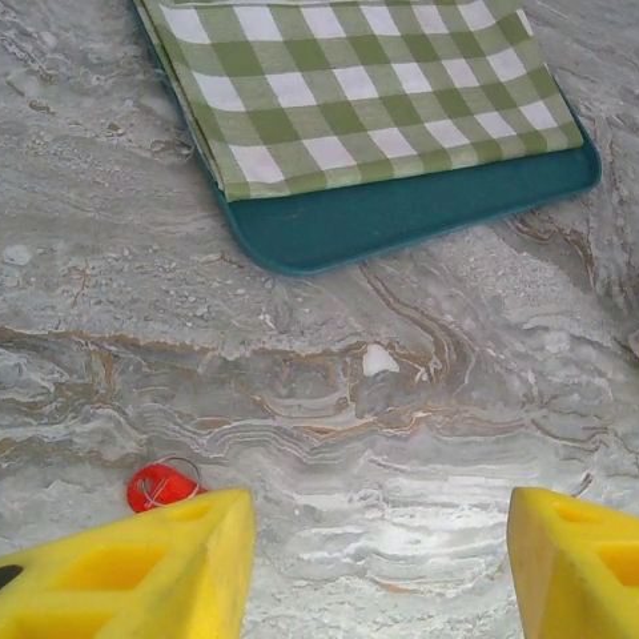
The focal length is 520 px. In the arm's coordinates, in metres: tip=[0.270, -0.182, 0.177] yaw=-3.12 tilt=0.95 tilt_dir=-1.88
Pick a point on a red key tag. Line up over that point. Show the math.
Red key tag: at (159, 485)
Going straight down, the gripper lands at: (230, 540)
Error right in the image ≈ -0.034 m
Error up in the image ≈ 0.021 m
Image right, in the arm's axes = (cos(yaw), sin(yaw)) = (cos(-3.12), sin(-3.12)) = (-1.000, -0.022)
Image up, in the arm's axes = (-sin(yaw), cos(yaw)) = (0.022, -1.000)
Move = error right × image right + error up × image up = -0.034 × (-1.000, -0.022) + 0.021 × (0.022, -1.000) = (0.034, -0.020) m
Goal = tip + move = (0.270, -0.182) + (0.034, -0.020) = (0.304, -0.202) m
Length of the move = √(0.034² + (-0.020)²) = 0.039 m
Lined up to begin with (within 0.02 m)? 0.039 ≥ 0.02, so no
